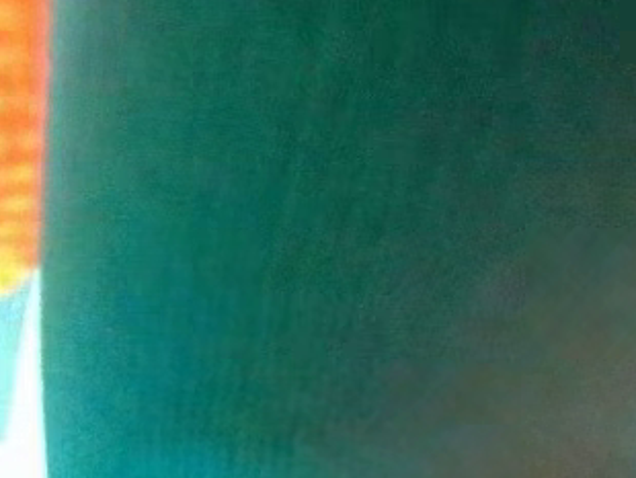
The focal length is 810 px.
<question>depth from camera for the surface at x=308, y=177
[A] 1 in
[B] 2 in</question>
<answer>B</answer>
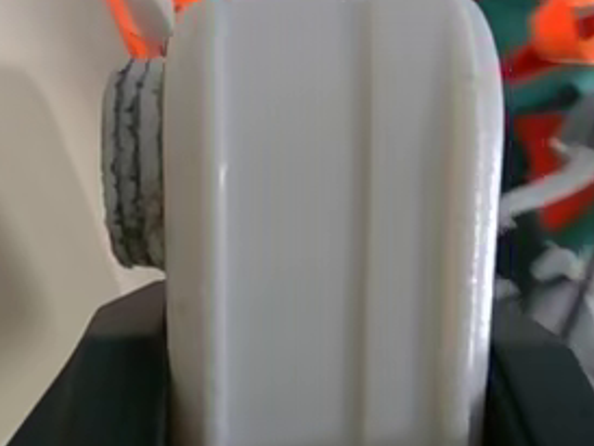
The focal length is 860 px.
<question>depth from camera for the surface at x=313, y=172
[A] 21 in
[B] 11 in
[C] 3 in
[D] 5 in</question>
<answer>C</answer>
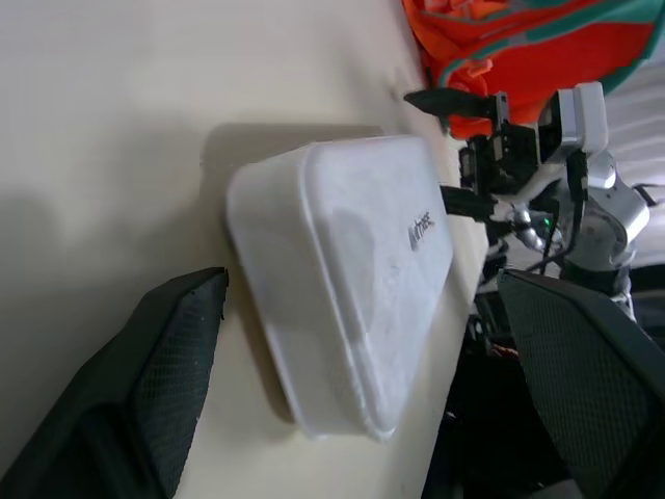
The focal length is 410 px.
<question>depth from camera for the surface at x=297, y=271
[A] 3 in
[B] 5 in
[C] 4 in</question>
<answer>C</answer>
